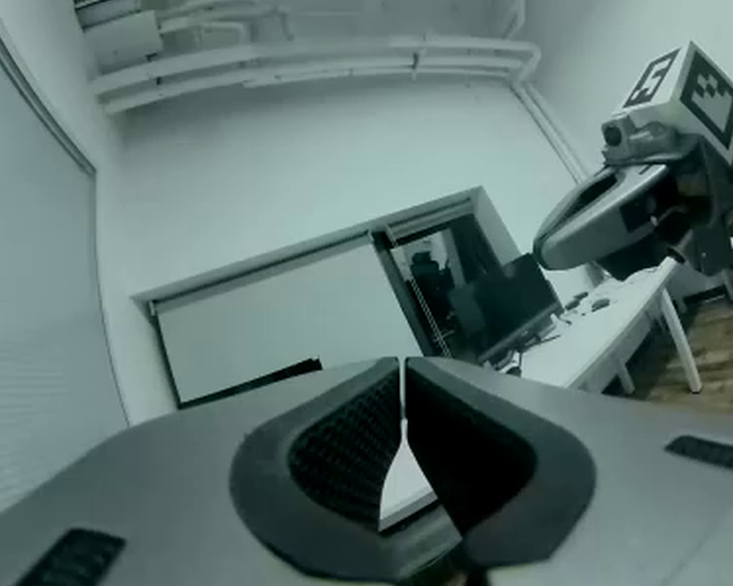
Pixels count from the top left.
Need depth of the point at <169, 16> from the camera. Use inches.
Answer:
43.3 in
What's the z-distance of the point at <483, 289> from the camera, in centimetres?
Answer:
144.5 cm
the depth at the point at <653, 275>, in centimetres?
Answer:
121.0 cm
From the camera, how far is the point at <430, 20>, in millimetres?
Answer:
1948 mm
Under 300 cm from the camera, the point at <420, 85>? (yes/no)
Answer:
yes
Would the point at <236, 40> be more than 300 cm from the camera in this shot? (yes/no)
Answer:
no
